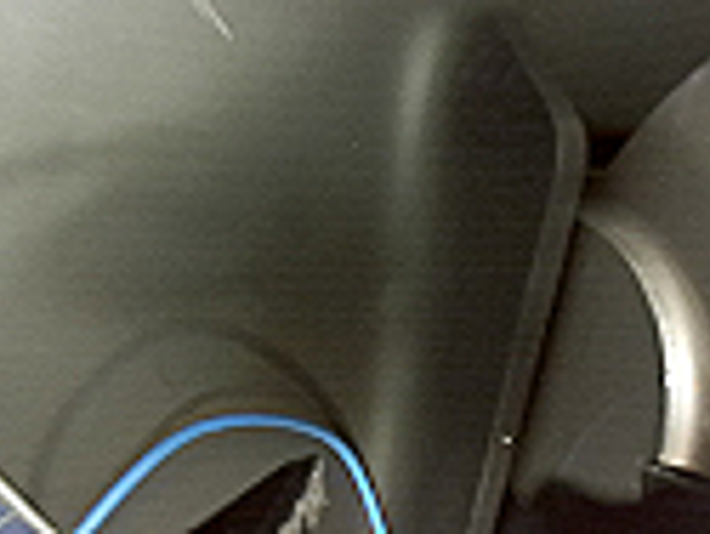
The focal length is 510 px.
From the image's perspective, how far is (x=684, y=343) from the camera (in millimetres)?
120

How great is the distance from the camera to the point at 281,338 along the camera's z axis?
173 millimetres

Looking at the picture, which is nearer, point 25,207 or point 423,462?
point 25,207

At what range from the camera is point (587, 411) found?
14.5 cm

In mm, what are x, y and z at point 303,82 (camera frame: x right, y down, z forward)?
(-16, -57, 160)

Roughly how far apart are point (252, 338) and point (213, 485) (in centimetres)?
5.3

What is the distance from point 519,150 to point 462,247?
3.5 cm

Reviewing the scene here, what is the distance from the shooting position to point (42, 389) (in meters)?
0.153

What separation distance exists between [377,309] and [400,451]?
5.8 centimetres

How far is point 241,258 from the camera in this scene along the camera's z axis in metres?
0.164

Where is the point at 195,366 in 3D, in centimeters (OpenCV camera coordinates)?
(-5.1, 3.2, 16.6)

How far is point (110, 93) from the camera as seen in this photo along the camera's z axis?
146 millimetres

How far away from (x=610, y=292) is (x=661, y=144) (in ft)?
0.152

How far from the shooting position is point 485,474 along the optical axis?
171 mm

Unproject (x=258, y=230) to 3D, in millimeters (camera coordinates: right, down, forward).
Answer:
(-30, -12, 164)

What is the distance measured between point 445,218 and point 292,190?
51 millimetres

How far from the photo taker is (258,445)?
175mm

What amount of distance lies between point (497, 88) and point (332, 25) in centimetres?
5.4

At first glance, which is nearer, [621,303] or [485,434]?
[621,303]

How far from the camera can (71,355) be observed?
0.154 metres
